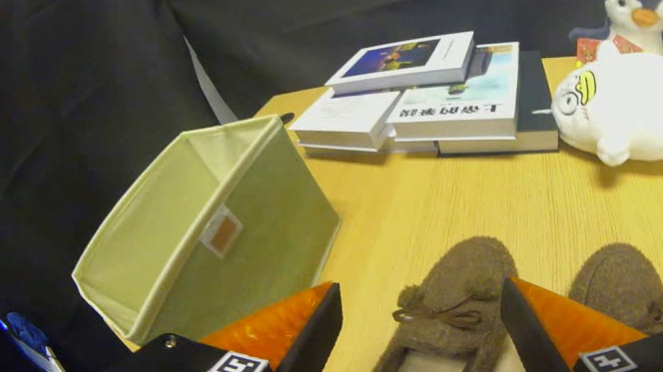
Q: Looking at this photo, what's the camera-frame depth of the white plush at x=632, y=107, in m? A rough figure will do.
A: Looks like 0.21 m.
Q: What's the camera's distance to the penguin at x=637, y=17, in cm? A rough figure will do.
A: That's 21 cm.
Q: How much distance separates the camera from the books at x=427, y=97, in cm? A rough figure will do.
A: Looks like 42 cm.
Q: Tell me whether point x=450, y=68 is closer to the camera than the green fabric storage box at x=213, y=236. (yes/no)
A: no
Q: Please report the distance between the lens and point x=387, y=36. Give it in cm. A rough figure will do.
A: Roughly 70 cm from the viewpoint.
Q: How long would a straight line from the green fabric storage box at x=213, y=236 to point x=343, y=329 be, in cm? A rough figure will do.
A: They're about 16 cm apart.
